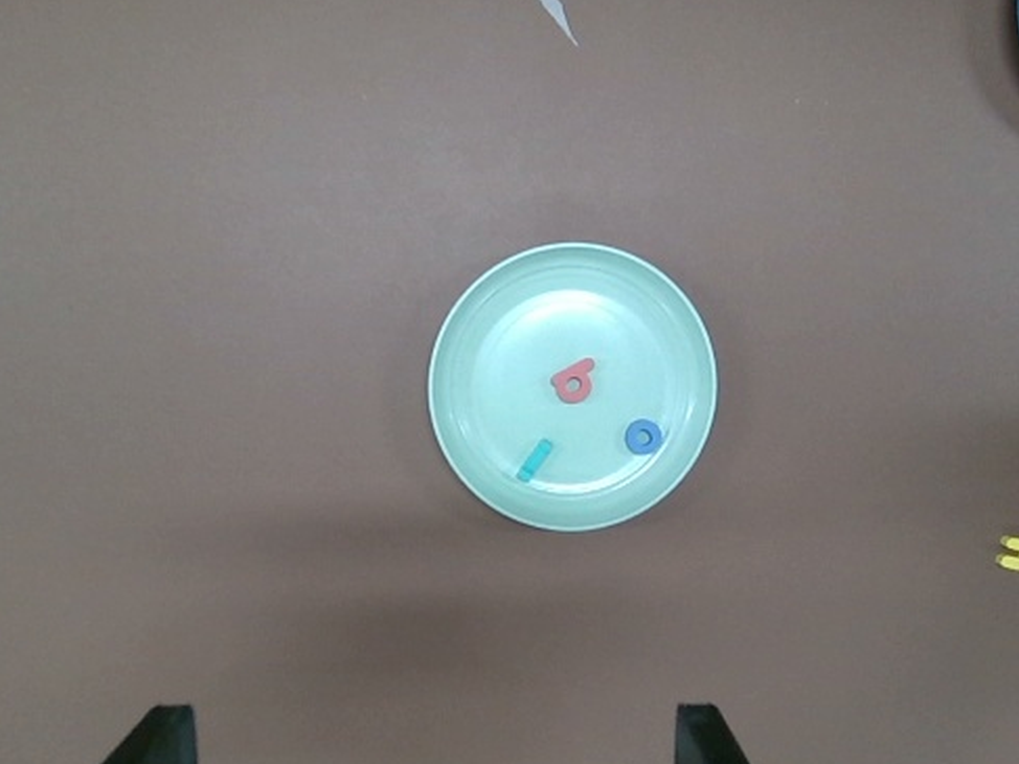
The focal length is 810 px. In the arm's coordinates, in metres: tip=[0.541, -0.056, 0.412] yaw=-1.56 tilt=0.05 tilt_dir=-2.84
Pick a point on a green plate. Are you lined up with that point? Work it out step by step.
Green plate: pixel (578, 453)
Spot straight below the gripper: (467, 425)
Error right in the image ~ 0.079 m
Error up in the image ~ -0.023 m
Image right, in the arm's axes = (cos(yaw), sin(yaw)) = (cos(-1.56), sin(-1.56)) = (0.011, -1.000)
Image up, in the arm's axes = (-sin(yaw), cos(yaw)) = (1.000, 0.011)
Move = error right * image right + error up * image up = 0.079 * (0.011, -1.000) + (-0.023) * (1.000, 0.011) = (-0.022, -0.079) m
New position = tip + move = (0.541, -0.056) + (-0.022, -0.079) = (0.519, -0.135) m
Distance to move = sqrt((-0.022)**2 + (-0.079)**2) = 0.082 m
Lined up (within 0.02 m)? 0.082 >= 0.02, so no
